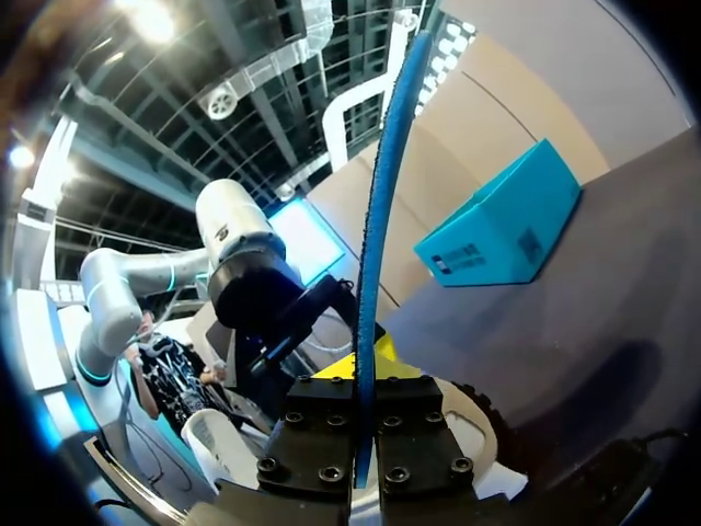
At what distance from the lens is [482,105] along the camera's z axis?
1503 millimetres

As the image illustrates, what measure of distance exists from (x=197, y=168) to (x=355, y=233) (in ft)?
15.42

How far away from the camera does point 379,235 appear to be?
0.250 ft

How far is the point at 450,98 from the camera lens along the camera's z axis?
1.65 metres

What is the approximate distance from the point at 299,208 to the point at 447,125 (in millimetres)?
1646

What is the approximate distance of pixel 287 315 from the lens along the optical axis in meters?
0.20

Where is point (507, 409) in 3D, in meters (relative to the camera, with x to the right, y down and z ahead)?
(0.122, 0.121, 0.144)

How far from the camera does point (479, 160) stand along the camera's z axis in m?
1.88

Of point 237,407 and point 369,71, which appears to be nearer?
point 237,407

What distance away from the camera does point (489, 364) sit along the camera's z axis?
220 millimetres

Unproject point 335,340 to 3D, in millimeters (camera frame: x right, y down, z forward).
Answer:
(-269, 627, 1969)

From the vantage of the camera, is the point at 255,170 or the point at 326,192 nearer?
the point at 326,192

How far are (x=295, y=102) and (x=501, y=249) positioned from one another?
554.4cm

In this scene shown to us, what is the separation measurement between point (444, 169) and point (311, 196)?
131.0cm

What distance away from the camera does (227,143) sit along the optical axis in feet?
13.03

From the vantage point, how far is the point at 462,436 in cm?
9.0

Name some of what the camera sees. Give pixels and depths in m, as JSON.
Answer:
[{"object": "insole", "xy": [378, 208], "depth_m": 0.073}]

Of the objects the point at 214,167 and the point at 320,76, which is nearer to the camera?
the point at 320,76
